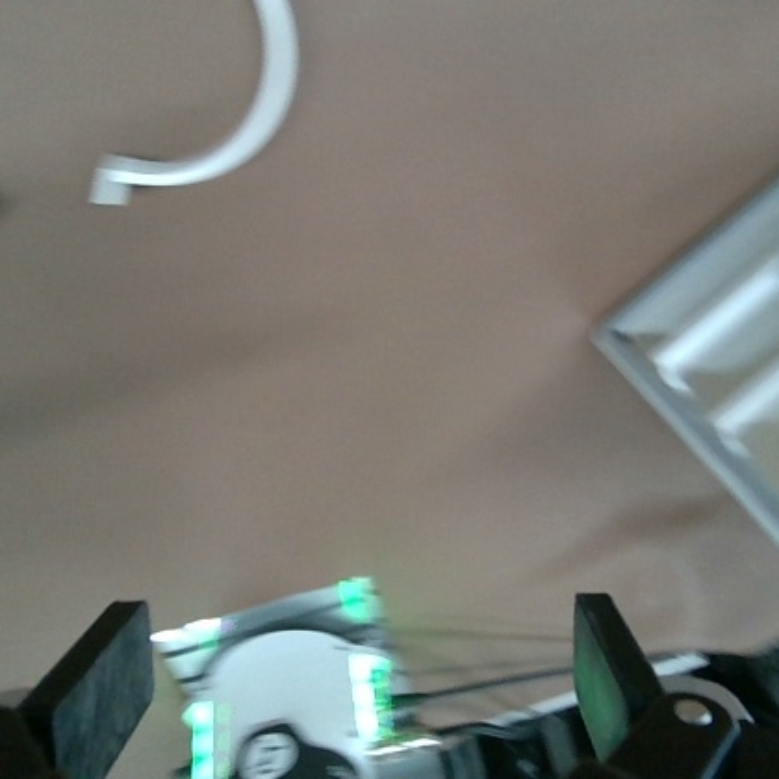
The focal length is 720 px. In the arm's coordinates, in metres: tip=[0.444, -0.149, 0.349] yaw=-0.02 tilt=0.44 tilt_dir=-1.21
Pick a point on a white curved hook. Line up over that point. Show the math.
White curved hook: pixel (119, 171)
Going straight down, the gripper lands at: (300, 186)
Error right in the picture ≈ -0.106 m
Error up in the picture ≈ 0.022 m
Picture right, in the arm's axes = (cos(yaw), sin(yaw)) = (cos(-0.02), sin(-0.02)) = (1.000, -0.020)
Picture up, in the arm's axes = (-sin(yaw), cos(yaw)) = (0.020, 1.000)
Move = error right * picture right + error up * picture up = -0.106 * (1.000, -0.020) + 0.022 * (0.020, 1.000) = (-0.106, 0.024) m
Goal = tip + move = (0.444, -0.149) + (-0.106, 0.024) = (0.338, -0.125) m
Length of the move = sqrt((-0.106)^2 + 0.024^2) = 0.109 m
Lined up before moving (within 0.02 m)? 0.109 >= 0.02, so no
